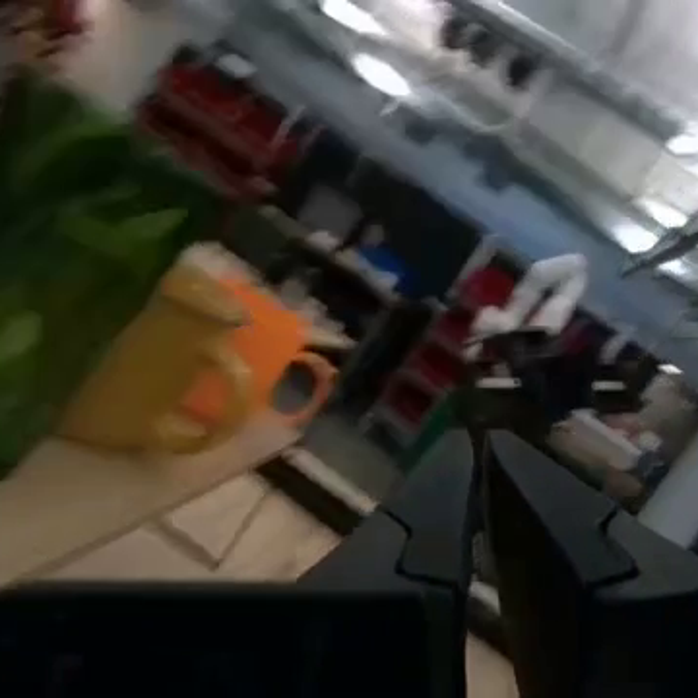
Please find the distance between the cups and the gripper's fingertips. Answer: 21.5 cm
